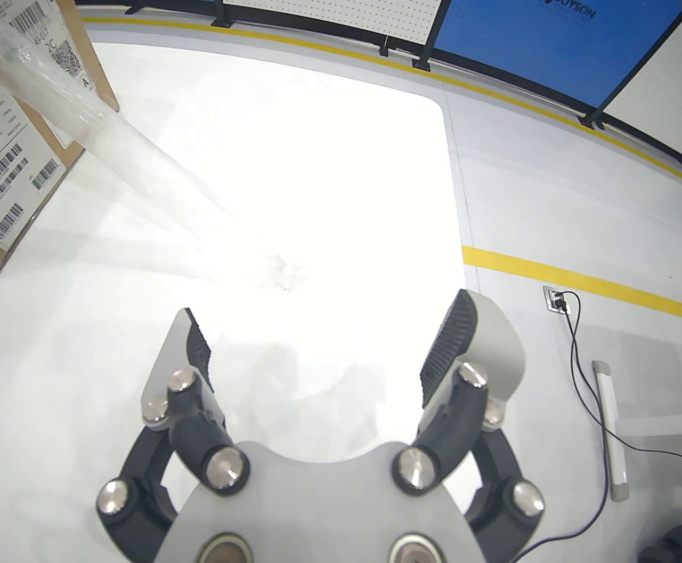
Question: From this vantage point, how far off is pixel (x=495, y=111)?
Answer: Approximately 169.7 centimeters.

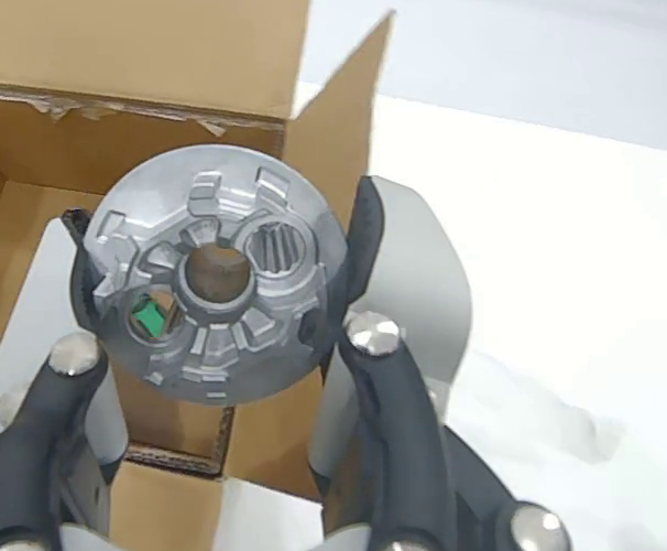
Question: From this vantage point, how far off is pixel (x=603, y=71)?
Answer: Approximately 142.4 centimeters.

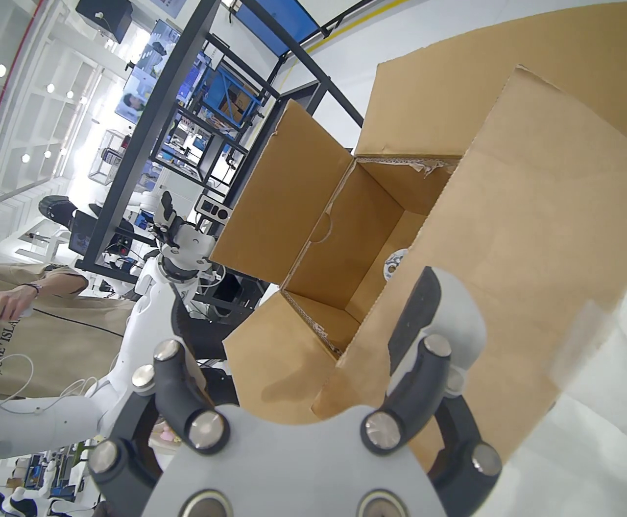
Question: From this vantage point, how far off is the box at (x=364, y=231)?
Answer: Approximately 40.8 centimeters.

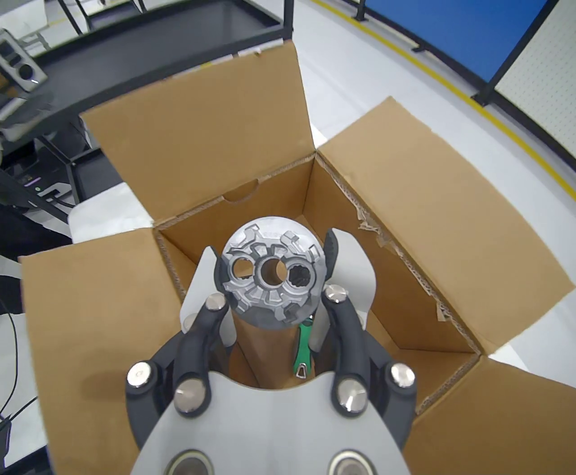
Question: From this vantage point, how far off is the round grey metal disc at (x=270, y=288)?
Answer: Approximately 11.1 centimeters.

